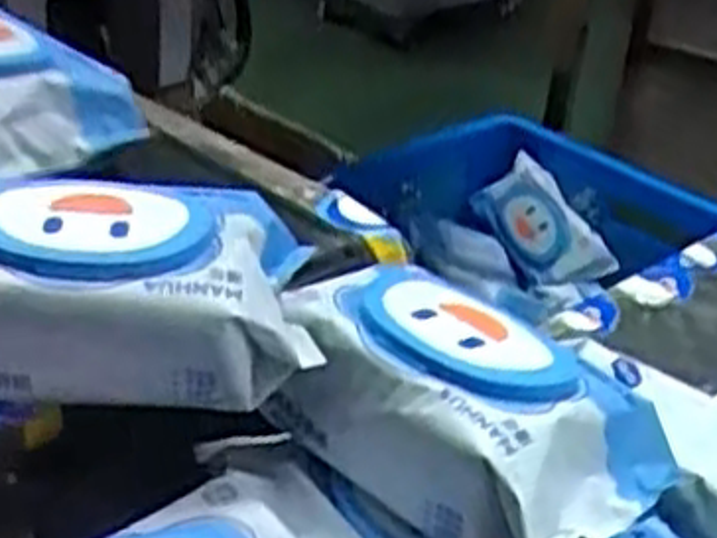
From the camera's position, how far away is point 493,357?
1.805ft

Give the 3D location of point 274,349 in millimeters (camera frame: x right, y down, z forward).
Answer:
(-36, 34, 539)

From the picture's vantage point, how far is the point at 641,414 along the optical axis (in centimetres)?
56.0

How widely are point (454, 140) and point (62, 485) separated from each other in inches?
41.79

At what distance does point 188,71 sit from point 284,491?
1.008 metres

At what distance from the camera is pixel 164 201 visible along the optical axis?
56.1 cm

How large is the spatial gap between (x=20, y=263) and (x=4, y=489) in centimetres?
12.3

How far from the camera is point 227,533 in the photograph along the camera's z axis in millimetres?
522

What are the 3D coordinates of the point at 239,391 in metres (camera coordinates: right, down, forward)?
(-0.051, 0.052, 0.540)

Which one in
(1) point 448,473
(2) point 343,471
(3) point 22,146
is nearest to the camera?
(1) point 448,473

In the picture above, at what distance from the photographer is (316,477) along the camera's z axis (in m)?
0.593

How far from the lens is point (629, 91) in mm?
2314

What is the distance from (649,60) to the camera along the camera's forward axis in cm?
224.7

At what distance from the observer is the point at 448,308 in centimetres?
57.1

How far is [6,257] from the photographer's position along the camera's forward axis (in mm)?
523

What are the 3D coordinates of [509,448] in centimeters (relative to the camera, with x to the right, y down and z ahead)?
(5.9, 7.1, 50.4)

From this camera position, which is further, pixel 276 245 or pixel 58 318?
pixel 276 245

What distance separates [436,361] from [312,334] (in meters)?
0.057

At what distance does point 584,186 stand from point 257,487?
3.945 feet

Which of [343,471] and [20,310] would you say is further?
[343,471]

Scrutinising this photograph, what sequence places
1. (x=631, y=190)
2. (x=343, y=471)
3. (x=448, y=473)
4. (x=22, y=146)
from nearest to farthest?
(x=448, y=473), (x=343, y=471), (x=22, y=146), (x=631, y=190)

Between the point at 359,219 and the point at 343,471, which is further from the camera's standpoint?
the point at 359,219
